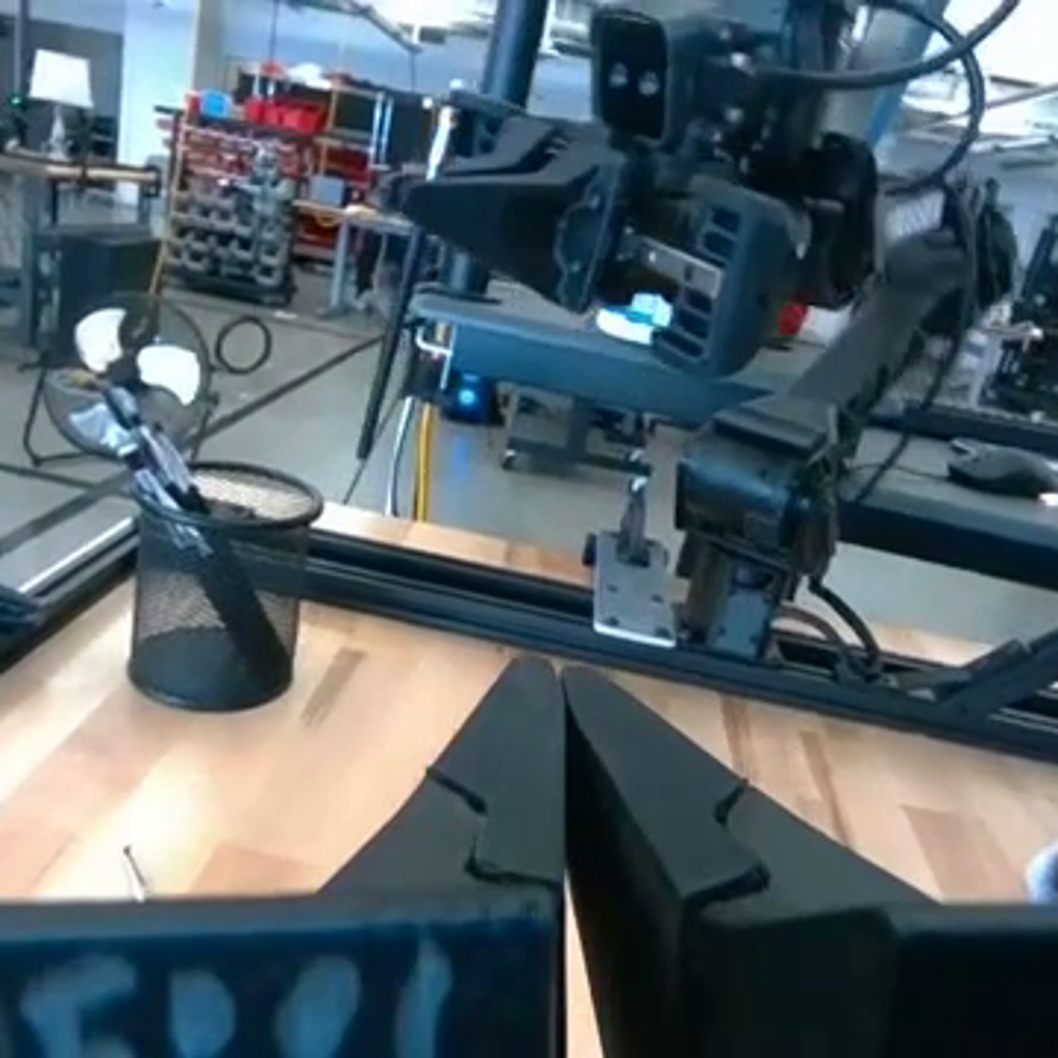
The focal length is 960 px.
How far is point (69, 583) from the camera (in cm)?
51.1
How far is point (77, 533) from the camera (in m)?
2.59
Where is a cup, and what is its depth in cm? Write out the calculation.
Location: (216, 589)
Edge pixels: (218, 708), (230, 464)
Size in the image = √((230 - 218)² + (708 - 464)²) = 244 px
Actual size ≈ 12.0 cm
Distance from the camera = focal length × actual size / size in the image = 960 × 12.0 / 244 = 47.2 cm
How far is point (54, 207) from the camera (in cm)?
394.1
